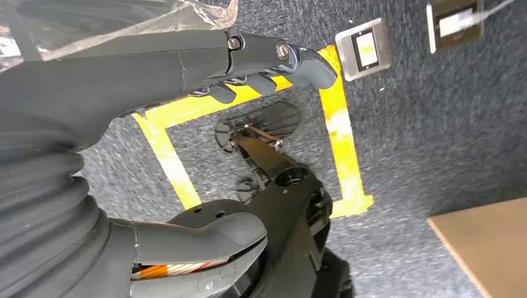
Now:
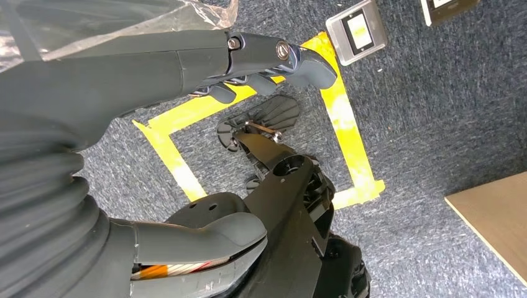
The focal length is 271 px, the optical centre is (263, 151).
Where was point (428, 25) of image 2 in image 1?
[432, 52]
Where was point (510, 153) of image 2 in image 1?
[493, 182]
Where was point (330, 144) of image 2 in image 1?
[325, 155]
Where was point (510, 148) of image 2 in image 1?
[494, 177]
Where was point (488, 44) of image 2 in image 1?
[485, 77]
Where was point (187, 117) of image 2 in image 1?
[185, 113]
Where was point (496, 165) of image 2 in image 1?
[479, 192]
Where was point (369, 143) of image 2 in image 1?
[363, 158]
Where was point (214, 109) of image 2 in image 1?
[213, 108]
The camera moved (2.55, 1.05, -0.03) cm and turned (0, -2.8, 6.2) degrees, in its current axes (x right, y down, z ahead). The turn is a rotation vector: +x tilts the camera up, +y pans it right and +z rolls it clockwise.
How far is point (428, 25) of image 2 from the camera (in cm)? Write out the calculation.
Same point in image 1: (432, 52)
Lens distortion: small
Corrected for the turn = (432, 52) rotated by (0, 2.8, -6.2) degrees = (439, 30)
Parallax in x = 439 − 428 = 11 px
Pixels from centre = 439 − 263 = 176 px
Depth = (focal length × move right − pixels from centre × move ahead) ÷ parallax = (271 × 2.55 − 176 × (-0.03)) ÷ 11 = (691.05 − (-5.28)) ÷ 11 = 696.33 ÷ 11 = 63.3 cm
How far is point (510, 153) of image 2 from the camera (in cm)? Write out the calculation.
Same point in image 1: (493, 182)
Lens distortion: small
Corrected for the turn = (493, 182) rotated by (0, 2.8, -6.2) degrees = (519, 157)
Parallax in x = 519 − 510 = 9 px, too small to triangulate
Estimated depth ≈ 76.8 cm
